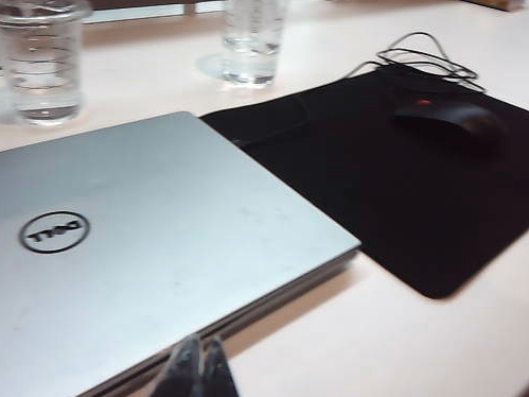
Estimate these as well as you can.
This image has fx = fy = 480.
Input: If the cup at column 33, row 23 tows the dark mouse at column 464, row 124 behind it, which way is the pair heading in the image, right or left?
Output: Left
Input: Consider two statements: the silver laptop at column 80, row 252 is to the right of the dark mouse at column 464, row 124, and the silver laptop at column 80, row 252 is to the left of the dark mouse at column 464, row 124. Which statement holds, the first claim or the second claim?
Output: The second claim
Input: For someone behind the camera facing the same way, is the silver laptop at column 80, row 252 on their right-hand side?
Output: No
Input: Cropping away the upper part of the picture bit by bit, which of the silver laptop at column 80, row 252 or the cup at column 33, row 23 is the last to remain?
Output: The silver laptop
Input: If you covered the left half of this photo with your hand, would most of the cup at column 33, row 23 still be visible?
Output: No
